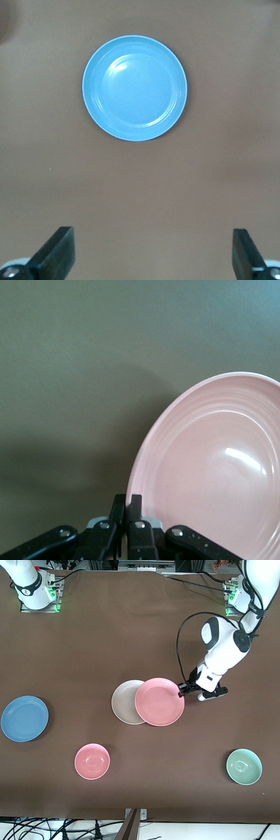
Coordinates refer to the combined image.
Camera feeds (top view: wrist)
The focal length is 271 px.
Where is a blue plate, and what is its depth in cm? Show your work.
Pixel: (134, 87)
Edges: (134, 35), (134, 141)
Apparent size = 141 − 35 = 106 px
Real size ≈ 20.0 cm
Depth = focal length × real size ÷ apparent size = 271 × 20.0 ÷ 106 = 51.1 cm
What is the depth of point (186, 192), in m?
0.58
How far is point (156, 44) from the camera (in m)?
0.50
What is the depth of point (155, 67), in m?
0.52
